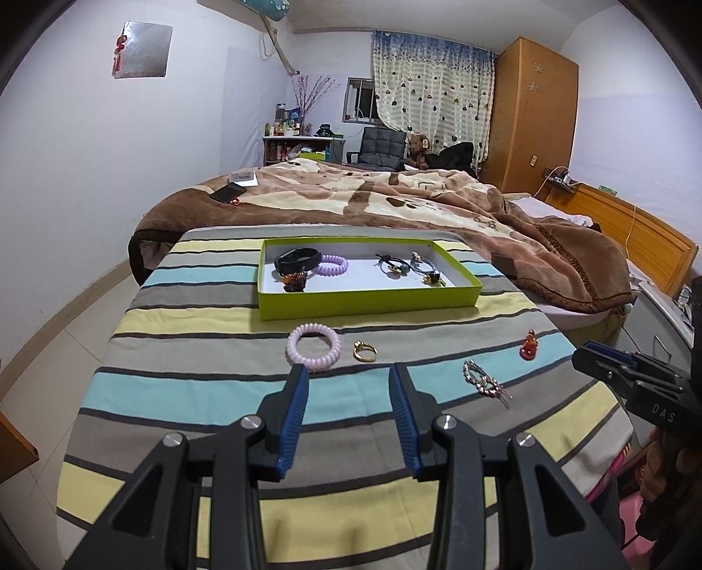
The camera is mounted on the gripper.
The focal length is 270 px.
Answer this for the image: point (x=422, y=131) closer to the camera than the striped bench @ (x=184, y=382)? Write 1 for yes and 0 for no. 0
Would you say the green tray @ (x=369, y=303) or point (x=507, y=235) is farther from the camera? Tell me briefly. Point (x=507, y=235) is the more distant one.
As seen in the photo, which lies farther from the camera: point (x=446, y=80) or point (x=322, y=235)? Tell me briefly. Looks like point (x=446, y=80).
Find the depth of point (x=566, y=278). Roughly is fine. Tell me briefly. About 63 centimeters from the camera.
